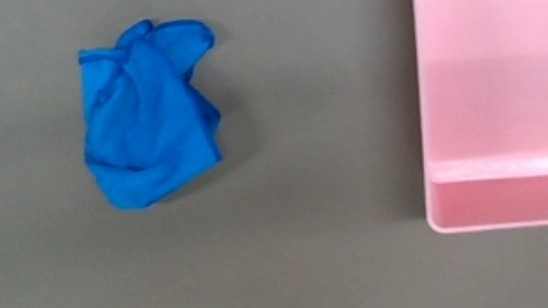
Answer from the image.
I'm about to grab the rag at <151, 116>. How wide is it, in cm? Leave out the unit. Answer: 11.6
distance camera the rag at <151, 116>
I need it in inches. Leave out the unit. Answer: 23.6
